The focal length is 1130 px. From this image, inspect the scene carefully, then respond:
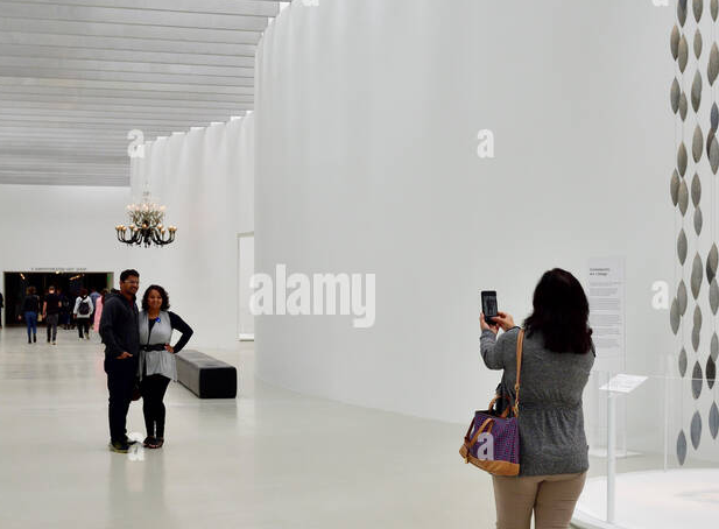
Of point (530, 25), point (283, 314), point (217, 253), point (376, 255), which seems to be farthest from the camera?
point (217, 253)

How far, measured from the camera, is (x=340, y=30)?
1607 cm

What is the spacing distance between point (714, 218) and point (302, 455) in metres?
4.33

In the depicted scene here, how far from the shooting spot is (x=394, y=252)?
14.3m

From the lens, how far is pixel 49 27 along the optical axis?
67.2ft

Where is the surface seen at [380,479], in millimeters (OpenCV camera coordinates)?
(170, 1755, 9111)

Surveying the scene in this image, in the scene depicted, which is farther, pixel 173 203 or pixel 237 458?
pixel 173 203

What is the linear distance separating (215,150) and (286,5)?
37.6 ft

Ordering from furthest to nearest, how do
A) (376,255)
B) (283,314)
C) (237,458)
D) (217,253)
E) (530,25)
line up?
(217,253) → (283,314) → (376,255) → (530,25) → (237,458)

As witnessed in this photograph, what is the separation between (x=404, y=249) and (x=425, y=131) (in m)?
1.47

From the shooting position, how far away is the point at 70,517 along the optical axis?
7433 millimetres

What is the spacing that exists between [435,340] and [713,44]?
6.27 m

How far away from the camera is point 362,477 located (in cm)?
922

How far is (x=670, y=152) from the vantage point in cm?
1062

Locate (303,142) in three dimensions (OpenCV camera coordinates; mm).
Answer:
(-850, -1819, 17121)

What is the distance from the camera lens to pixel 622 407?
7.37 meters

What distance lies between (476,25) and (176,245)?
21.0 metres

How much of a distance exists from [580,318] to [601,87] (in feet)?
22.6

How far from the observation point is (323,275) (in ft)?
52.9

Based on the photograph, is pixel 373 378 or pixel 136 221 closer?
pixel 373 378

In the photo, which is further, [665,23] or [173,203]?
[173,203]

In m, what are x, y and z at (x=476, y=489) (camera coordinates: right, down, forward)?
(0.91, 1.76, 8.72)

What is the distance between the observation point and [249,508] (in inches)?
309
